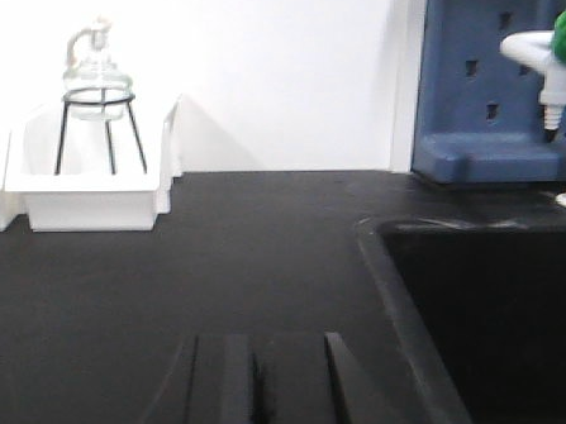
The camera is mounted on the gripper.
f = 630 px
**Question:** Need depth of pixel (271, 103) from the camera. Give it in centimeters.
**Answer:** ~84.8cm.

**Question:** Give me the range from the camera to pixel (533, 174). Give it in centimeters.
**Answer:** ~77.9cm.

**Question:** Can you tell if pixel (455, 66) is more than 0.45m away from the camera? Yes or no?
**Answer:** Yes.

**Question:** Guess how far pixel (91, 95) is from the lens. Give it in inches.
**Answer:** ~26.9in.

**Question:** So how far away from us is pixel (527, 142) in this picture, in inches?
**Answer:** ~32.4in.

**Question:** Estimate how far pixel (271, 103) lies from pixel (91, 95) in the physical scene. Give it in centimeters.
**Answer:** ~25.5cm.

